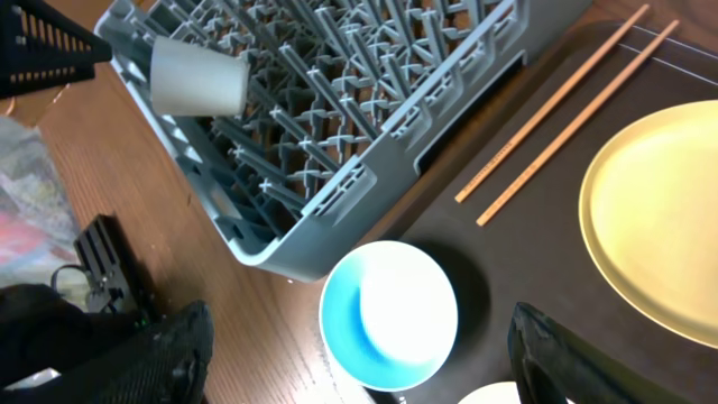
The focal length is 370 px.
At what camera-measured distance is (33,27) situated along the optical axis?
0.839 ft

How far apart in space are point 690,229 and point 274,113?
359 mm

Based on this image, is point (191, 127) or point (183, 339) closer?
point (183, 339)

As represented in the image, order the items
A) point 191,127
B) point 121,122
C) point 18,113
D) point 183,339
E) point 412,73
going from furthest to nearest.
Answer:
point 18,113
point 121,122
point 191,127
point 412,73
point 183,339

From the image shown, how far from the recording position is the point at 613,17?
34.8 centimetres

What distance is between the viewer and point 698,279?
265 mm

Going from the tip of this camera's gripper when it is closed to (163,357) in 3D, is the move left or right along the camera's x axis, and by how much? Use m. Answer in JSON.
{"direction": "left", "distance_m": 0.038}

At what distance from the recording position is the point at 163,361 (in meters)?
0.07

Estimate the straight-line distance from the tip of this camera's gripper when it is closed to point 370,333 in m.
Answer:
0.27

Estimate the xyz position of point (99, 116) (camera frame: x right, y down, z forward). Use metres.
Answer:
(-0.447, -0.147, 0.629)

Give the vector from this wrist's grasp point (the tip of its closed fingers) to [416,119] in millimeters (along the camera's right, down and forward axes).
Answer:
(53, -104, 219)

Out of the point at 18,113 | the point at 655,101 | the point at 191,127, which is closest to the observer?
the point at 655,101

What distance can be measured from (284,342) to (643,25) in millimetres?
466

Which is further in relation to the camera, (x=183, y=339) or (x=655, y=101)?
(x=655, y=101)

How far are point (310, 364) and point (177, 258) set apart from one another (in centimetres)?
23.0

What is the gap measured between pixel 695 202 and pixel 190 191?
53.4 cm

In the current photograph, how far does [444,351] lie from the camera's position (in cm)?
27.9

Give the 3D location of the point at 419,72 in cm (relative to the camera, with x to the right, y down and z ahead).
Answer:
(6.9, -13.9, 39.5)

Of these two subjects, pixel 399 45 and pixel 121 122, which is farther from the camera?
pixel 121 122

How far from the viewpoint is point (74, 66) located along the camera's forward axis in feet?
0.91

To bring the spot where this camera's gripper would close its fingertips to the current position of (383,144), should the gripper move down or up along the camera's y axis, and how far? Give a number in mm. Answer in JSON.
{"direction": "up", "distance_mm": 81}

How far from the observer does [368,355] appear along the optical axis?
32.7 centimetres

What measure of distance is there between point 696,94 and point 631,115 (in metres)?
0.05

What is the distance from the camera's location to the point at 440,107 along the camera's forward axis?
1.058ft

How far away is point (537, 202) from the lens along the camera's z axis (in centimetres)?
32.4

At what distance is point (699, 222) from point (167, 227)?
22.05 inches

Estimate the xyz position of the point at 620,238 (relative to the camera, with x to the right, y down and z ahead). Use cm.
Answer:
(21.3, 3.1, 29.0)
